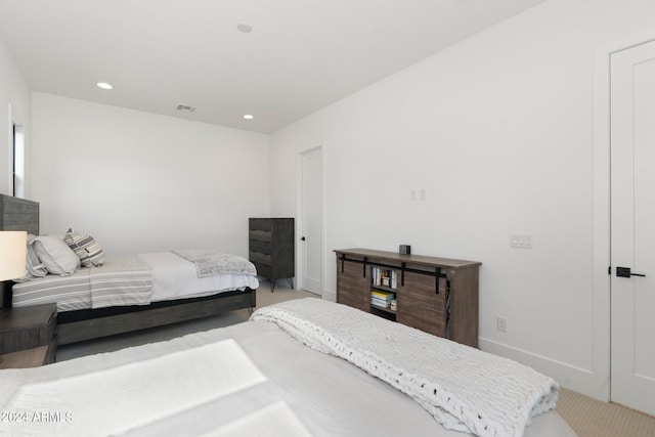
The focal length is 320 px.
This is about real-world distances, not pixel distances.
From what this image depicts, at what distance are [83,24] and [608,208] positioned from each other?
13.4 ft

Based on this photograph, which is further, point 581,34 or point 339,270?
point 339,270

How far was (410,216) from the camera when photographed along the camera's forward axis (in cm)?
325

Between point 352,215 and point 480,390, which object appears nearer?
point 480,390

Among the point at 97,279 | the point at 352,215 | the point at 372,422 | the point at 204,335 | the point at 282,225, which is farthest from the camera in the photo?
the point at 282,225

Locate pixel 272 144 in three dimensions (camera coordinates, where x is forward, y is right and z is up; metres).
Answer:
(5.73, -0.99, 1.34)

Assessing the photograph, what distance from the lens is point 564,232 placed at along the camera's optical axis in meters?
2.22

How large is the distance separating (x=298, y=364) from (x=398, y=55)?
296 centimetres

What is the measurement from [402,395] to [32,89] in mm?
5196

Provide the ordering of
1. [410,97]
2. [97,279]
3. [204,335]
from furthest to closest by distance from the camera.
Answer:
1. [410,97]
2. [97,279]
3. [204,335]

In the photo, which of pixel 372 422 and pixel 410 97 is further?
pixel 410 97

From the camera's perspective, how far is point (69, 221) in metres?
4.11

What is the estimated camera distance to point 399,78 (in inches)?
133

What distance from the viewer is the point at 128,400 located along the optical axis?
91cm

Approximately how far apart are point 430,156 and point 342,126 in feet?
4.82

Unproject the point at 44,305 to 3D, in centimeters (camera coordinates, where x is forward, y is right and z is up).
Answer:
(235, -210, -65)

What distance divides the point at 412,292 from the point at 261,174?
389 cm

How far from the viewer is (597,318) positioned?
6.84 feet

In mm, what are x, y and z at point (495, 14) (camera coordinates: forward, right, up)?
(2451, 1306, 1580)

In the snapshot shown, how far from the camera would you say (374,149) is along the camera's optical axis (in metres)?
3.68

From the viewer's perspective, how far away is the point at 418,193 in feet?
10.4

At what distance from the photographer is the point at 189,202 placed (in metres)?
5.05

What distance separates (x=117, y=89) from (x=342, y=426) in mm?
4472
